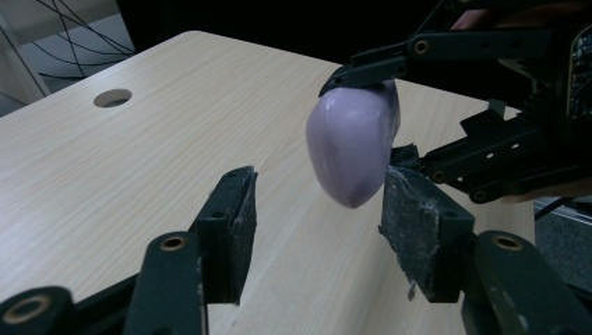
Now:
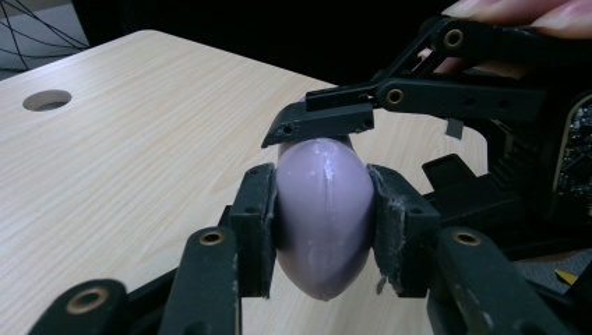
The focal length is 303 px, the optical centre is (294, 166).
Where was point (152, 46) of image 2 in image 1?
[197, 45]
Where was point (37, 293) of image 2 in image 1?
[122, 255]
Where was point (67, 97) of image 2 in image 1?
[128, 94]
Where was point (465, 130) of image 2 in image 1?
[507, 108]
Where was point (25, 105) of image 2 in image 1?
[96, 102]
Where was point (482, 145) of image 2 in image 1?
hidden
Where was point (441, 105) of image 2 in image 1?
moved
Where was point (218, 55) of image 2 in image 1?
[257, 49]
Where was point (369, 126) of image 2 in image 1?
moved
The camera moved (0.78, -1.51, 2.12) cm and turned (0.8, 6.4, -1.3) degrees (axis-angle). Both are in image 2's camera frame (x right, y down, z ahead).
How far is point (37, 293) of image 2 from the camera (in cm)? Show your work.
In image 1: (122, 255)
Lens distortion: small
Corrected for the turn = (122, 255) rotated by (-0.8, -6.4, 1.3) degrees = (71, 262)
Parallax in x = 71 - 37 = 34 px
Pixels from centre = 71 - 294 = -223 px
Depth = (focal length * move right - pixels from centre * move ahead) / parallax = (303 * 0.78 - (-223) * 2.12) / 34 = (236.34 - (-472.76)) / 34 = 709.1 / 34 = 20.9 cm
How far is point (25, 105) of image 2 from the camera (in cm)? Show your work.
In image 1: (96, 102)
Lens distortion: small
Corrected for the turn = (96, 102) rotated by (-0.8, -6.4, 1.3) degrees = (46, 96)
Parallax in x = 46 - 25 = 21 px
Pixels from centre = 46 - 294 = -248 px
Depth = (focal length * move right - pixels from centre * move ahead) / parallax = (303 * 0.78 - (-248) * 2.12) / 21 = (236.34 - (-525.76)) / 21 = 762.1 / 21 = 36.3 cm
